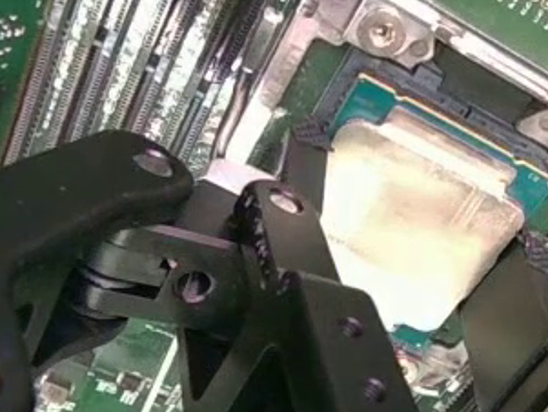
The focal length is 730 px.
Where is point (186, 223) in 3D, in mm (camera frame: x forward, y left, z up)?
(109, 12, -3)

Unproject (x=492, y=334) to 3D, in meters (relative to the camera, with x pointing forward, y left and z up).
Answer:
(0.136, -0.043, -0.025)

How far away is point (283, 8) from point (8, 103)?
5.4 cm

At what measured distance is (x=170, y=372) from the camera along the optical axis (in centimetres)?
18.9

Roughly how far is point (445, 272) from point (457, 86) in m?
0.038

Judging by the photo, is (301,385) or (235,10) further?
(235,10)

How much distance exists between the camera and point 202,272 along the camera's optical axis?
0.342 ft

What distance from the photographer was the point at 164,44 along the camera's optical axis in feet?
0.464

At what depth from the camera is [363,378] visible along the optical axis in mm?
77

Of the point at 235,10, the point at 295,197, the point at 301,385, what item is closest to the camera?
the point at 301,385

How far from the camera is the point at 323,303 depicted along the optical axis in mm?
87

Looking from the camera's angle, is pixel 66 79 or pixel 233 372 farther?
pixel 66 79

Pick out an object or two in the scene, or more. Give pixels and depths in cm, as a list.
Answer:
- cpu (410, 205): 14.1 cm

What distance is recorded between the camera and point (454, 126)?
0.137 meters

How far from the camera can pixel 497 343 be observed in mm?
133

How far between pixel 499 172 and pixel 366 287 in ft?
0.121

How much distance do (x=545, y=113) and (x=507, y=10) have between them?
0.022 meters

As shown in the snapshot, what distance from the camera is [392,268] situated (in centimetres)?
14.9
